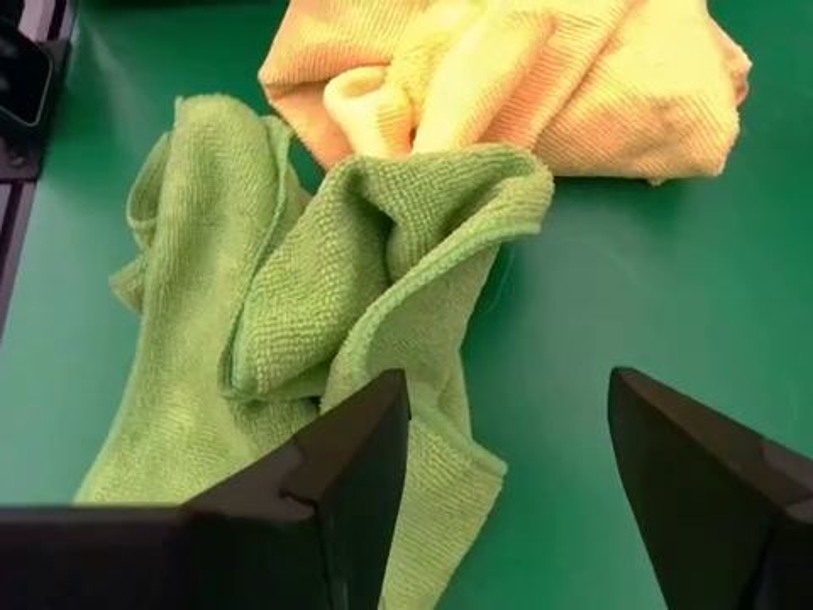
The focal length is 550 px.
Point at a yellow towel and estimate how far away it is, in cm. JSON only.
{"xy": [598, 82], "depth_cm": 20.3}
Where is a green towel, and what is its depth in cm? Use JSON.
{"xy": [297, 293], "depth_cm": 16.3}
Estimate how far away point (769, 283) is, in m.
0.23
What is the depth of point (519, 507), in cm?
20.7
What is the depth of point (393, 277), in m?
0.18
